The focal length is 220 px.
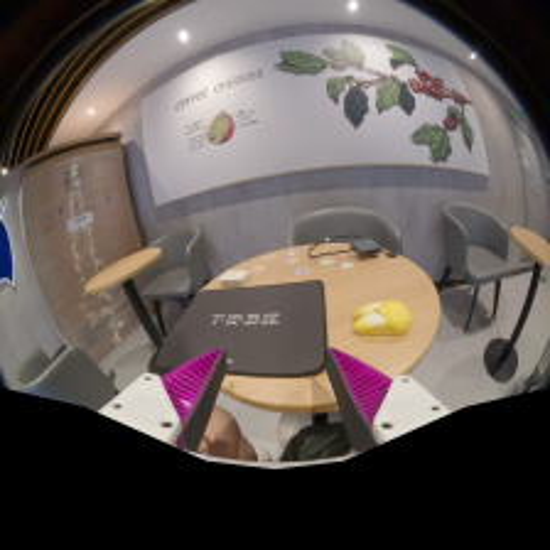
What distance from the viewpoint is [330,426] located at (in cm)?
66.3

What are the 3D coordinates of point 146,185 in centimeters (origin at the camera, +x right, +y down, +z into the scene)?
(-118.9, -81.7, 158.8)

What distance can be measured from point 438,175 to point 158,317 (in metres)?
2.511

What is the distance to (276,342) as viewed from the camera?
0.316m

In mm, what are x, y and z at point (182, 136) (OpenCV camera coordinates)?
(-717, -1068, 1293)

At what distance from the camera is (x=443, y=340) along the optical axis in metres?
1.052

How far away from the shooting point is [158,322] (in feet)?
5.339

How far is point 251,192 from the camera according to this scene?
58.70 inches

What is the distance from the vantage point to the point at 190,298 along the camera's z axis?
2150 mm

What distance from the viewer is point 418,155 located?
106.1 cm

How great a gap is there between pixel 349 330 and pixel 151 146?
1.971 meters

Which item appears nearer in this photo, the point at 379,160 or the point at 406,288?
the point at 406,288

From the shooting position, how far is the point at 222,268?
1.888 meters

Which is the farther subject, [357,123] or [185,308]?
[185,308]

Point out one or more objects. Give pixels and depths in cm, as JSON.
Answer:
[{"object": "yellow mouse", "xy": [376, 317], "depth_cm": 28.5}, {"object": "dark mouse mat", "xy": [254, 322], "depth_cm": 37.0}, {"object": "round wooden table", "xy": [418, 290], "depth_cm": 36.2}, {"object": "cherry mural", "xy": [320, 99], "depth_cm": 102.2}]

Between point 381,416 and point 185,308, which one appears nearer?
point 381,416

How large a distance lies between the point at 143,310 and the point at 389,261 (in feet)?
4.264

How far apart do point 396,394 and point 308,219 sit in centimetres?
123.7
